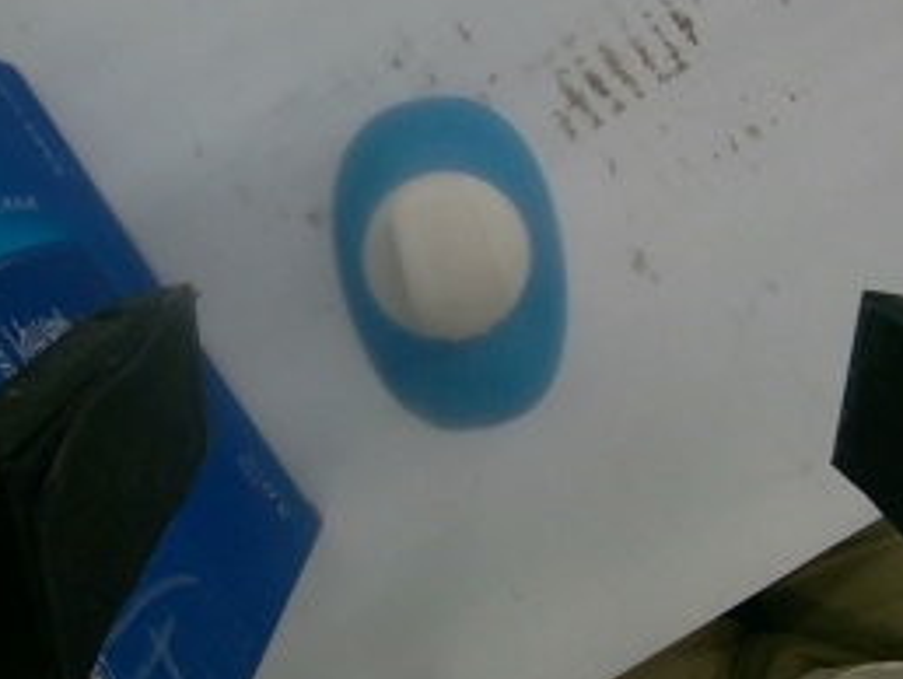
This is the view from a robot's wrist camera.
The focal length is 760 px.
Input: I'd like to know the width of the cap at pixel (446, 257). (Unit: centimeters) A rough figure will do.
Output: 3
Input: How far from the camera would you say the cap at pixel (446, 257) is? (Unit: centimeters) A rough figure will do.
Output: 14
